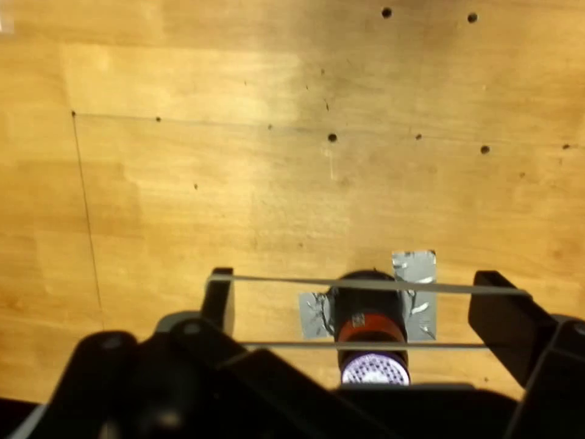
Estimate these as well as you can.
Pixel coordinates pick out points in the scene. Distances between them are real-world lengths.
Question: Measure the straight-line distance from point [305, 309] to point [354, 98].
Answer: Approx. 0.265 m

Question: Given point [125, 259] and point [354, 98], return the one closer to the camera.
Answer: Point [354, 98]

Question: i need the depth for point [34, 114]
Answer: Approx. 0.541 m

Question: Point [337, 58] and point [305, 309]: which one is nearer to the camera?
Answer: Point [337, 58]

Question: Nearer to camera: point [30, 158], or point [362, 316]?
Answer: Point [362, 316]

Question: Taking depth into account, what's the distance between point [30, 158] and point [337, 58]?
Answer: Approx. 0.407 m

